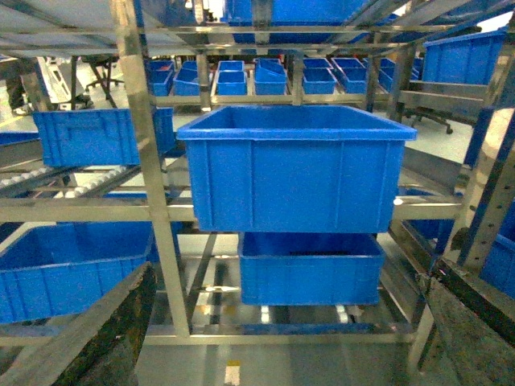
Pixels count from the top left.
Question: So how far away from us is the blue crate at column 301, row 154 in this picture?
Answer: 48 centimeters.

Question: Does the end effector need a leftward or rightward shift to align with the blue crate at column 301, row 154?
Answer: Right.

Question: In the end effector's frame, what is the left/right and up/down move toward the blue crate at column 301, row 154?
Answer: Right 4 centimeters, then down 12 centimeters.

